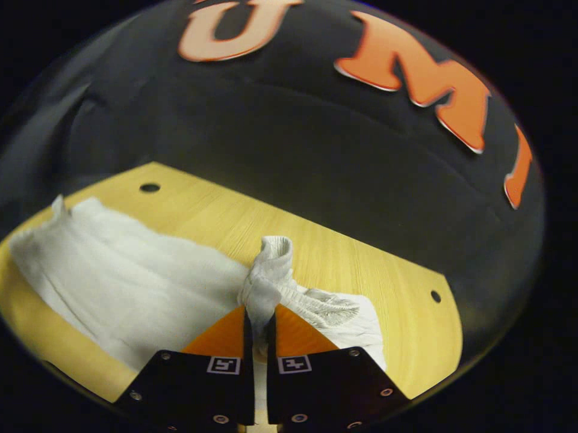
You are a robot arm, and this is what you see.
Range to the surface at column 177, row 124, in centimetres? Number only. 35.7
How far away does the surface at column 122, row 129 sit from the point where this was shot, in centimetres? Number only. 33.8
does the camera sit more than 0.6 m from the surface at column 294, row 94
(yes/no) no
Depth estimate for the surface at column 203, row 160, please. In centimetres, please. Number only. 42.1
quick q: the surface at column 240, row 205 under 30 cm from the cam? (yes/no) no
